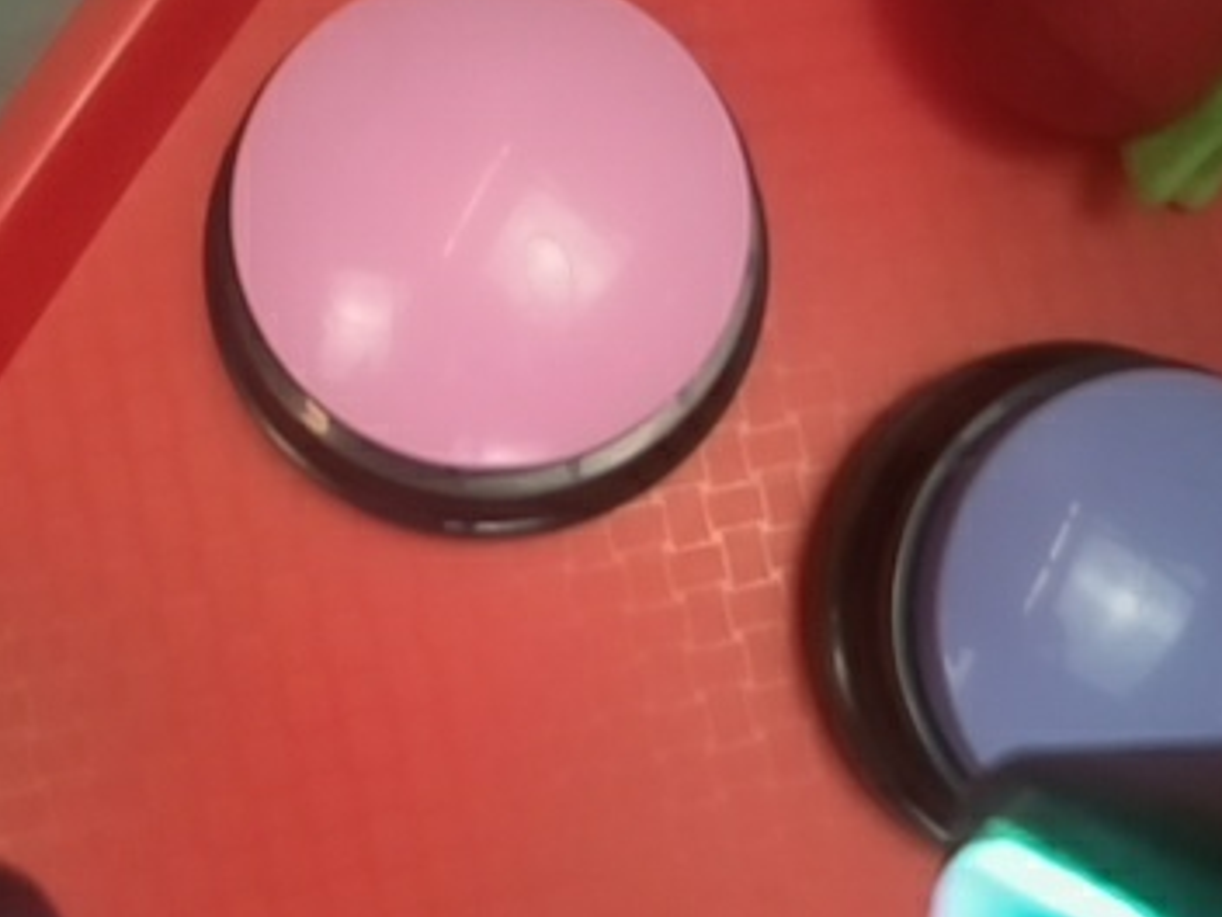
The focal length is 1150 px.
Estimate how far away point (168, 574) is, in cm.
18.3
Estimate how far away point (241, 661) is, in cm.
18.3
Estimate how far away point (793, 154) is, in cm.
19.2
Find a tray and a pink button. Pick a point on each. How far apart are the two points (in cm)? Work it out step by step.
Tray: at (494, 915), depth ≈ 18.5 cm
Pink button: at (494, 237), depth ≈ 15.4 cm
Gap across the image ≈ 10.2 cm
Depth gap = 18.5 − 15.4 = 3.1 cm
Distance = √(gap across the image² + depth gap²) = √(10.2² + 3.1²) = 10.7 cm
